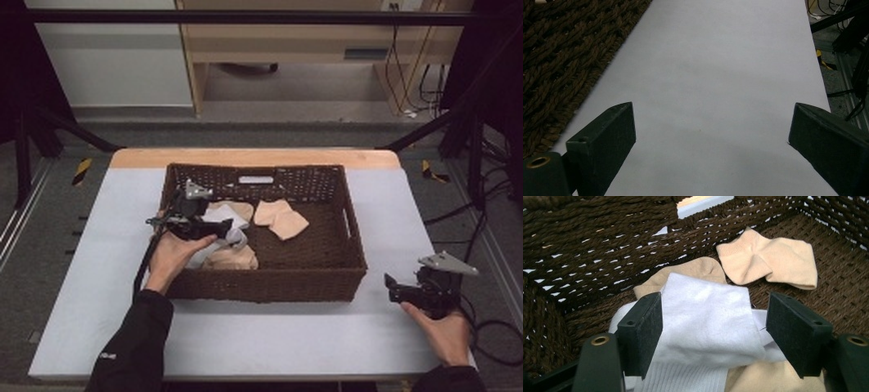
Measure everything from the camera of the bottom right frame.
how far away is the white sock at <707, 318> from the camera in this shot
Give it in cm. Round it. Reply in plain English. That's 13 centimeters.
How far does the beige sock at <768, 262> lie from the point of view of this shot, in cm? Round it. Reply in plain English. It's about 22 centimeters away.
Please compute the straight-line distance between pixel <759, 216> and the white sock at <707, 318>. Give it in cm. Round it. Reply in plain English. It comes to 19 centimeters.
Could you estimate how far pixel <541, 345> is from the camera, in cm? Round it. Reply in plain English. Around 12 centimeters.
Of pixel <701, 333> and pixel <622, 332>, which one is farther from the camera? Reply in plain English. Pixel <701, 333>, by depth.
Relative to pixel <618, 232>, how far back does pixel <680, 230> sit, in cm? Round it. Reply in plain English. Around 3 centimeters, I think.
Pixel <701, 333> to the beige sock at <768, 262>, how far, in cm? Round it. Reply in plain English. Approximately 14 centimeters.
